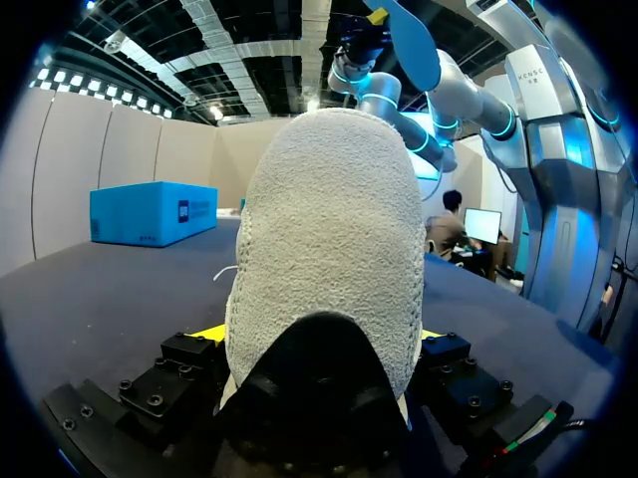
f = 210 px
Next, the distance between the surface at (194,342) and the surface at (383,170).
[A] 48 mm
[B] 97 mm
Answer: [B]
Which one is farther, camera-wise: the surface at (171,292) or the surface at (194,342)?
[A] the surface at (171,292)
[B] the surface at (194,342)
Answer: [A]
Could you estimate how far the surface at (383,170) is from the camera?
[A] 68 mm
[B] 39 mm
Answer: [A]
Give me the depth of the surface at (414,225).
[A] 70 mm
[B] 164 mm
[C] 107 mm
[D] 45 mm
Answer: [A]
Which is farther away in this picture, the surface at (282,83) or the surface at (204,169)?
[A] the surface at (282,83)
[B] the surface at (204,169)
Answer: [A]
